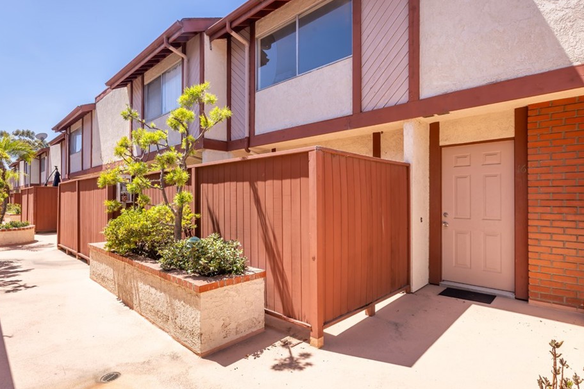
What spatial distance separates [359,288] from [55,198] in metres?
17.0

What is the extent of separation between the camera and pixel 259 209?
4112 mm

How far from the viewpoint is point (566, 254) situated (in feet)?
14.8

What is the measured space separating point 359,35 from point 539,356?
5.57 meters

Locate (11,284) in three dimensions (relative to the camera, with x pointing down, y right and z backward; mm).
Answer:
(1818, -5679, -5867)

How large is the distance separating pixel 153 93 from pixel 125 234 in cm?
698

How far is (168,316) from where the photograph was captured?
146 inches

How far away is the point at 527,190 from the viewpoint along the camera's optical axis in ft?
15.9

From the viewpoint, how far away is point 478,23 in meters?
4.61

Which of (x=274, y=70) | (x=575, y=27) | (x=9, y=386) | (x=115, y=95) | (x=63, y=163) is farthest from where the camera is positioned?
(x=63, y=163)

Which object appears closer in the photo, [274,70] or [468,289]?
[468,289]

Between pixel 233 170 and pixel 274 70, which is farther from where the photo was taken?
pixel 274 70

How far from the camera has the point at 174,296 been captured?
358 centimetres

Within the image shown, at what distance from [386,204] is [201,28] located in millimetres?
6792

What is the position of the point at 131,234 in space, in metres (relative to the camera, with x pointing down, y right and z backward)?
(0.66, -2.63, -4.81)

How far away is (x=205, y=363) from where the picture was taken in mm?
3048

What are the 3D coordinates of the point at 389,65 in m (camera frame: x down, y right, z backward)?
(-2.35, 1.76, -5.51)

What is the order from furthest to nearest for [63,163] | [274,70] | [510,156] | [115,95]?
1. [63,163]
2. [115,95]
3. [274,70]
4. [510,156]

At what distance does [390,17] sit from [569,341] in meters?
5.43

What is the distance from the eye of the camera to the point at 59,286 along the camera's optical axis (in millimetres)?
5790

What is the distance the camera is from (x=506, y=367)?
3.02 metres

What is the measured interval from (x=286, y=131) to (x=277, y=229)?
362 cm

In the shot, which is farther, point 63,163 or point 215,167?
point 63,163
